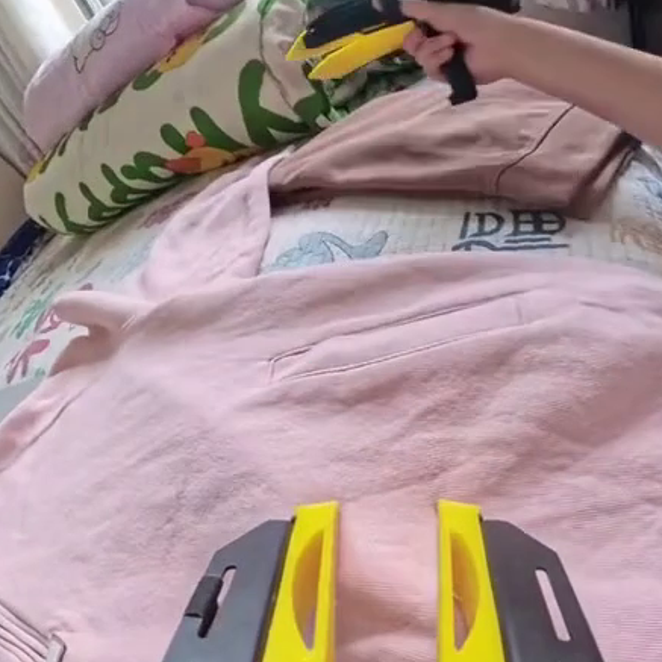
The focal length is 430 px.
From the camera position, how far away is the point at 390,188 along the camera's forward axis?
0.67 m

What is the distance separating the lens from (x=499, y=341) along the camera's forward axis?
1.017 feet

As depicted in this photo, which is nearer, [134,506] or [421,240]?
[134,506]

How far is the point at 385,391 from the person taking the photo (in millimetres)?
309

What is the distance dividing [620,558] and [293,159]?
823mm

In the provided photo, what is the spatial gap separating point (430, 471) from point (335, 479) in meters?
0.06

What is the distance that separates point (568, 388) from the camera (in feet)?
0.86

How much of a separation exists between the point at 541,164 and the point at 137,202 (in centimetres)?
130.0

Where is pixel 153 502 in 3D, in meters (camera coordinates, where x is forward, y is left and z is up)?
(0.328, 0.155, -0.133)

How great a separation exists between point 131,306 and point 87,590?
0.38 meters

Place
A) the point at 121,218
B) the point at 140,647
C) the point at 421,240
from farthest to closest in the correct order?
the point at 121,218 > the point at 421,240 > the point at 140,647

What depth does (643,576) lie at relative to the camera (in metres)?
0.15

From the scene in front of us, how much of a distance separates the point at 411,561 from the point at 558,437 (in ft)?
0.41

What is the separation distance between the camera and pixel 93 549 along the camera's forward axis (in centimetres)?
32.9

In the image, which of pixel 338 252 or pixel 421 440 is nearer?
pixel 421 440

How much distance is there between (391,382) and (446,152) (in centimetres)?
47.7

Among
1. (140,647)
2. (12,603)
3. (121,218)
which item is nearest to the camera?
(140,647)

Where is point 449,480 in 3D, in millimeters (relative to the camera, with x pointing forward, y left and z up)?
(241, -72, -88)

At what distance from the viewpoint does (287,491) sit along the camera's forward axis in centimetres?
27.1

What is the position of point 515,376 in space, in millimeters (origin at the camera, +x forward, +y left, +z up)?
(283, -128, -26)

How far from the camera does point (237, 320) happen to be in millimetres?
452

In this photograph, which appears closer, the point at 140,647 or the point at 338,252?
the point at 140,647

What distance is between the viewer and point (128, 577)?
0.28 m
